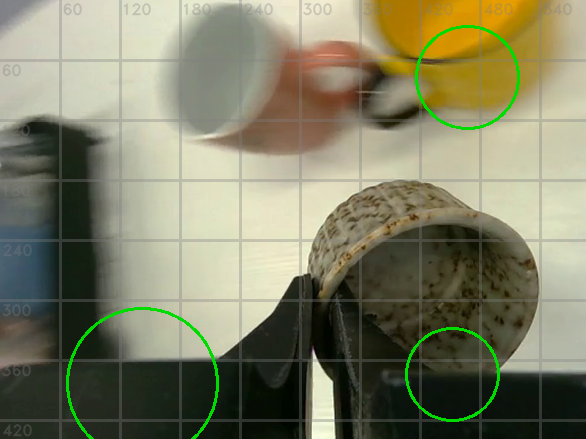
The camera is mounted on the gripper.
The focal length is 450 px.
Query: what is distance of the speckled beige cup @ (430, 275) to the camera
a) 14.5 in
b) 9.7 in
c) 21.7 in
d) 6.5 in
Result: d
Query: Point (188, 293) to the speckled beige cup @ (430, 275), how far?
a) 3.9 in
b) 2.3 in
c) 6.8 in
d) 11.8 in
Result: d
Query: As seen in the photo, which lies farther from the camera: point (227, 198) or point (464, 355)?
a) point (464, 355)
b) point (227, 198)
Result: b
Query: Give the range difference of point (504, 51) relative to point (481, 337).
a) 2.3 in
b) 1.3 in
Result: a
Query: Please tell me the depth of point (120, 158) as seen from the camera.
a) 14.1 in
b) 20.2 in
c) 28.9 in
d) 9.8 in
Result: b
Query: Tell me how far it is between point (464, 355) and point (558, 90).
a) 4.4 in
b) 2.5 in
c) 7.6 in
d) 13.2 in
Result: c
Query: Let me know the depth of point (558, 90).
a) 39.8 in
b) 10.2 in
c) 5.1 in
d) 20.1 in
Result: b
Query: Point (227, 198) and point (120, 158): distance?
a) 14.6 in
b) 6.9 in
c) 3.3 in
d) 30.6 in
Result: b
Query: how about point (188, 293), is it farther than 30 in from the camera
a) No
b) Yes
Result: a
